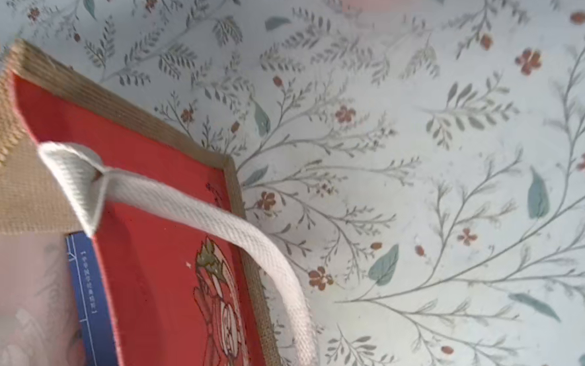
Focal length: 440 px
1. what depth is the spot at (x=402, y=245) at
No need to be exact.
Its depth is about 370 mm.
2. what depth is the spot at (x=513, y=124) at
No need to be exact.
Its depth is about 377 mm.
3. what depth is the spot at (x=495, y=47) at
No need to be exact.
Its depth is about 390 mm.
